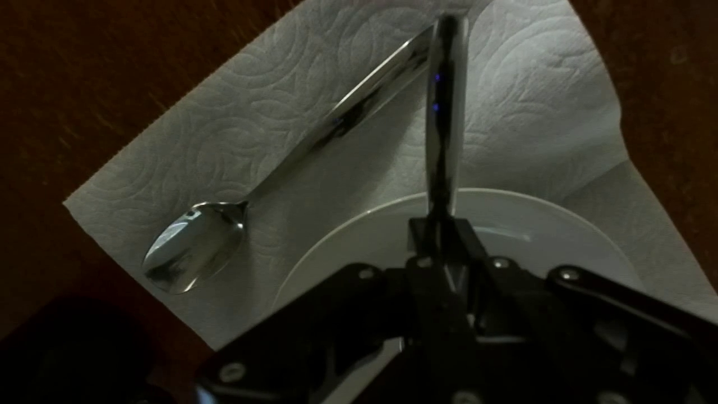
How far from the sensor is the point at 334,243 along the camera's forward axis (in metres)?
0.212

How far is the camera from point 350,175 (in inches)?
8.82

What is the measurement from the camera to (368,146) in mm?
218

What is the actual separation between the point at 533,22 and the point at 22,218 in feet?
0.982

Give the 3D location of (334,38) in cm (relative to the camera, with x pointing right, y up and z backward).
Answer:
(-1.3, 8.1, -20.1)

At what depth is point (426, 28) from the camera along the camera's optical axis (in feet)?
0.647

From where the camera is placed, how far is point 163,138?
222 mm

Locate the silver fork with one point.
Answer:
(445, 123)

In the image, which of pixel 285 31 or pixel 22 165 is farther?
pixel 22 165

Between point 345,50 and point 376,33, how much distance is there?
0.017 metres

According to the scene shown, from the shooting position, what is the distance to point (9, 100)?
22.0 cm

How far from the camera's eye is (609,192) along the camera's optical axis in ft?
0.735

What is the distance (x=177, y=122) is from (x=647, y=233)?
0.264 meters

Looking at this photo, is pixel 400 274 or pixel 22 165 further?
pixel 22 165

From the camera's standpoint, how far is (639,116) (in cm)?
21.1

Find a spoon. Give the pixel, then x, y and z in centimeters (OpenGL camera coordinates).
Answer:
[339, 122], at (-1.1, 4.2, -21.3)

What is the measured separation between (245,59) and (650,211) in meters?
0.230

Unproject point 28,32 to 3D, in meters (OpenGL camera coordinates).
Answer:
(-0.167, 0.086, -0.207)

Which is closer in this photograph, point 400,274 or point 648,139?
point 400,274
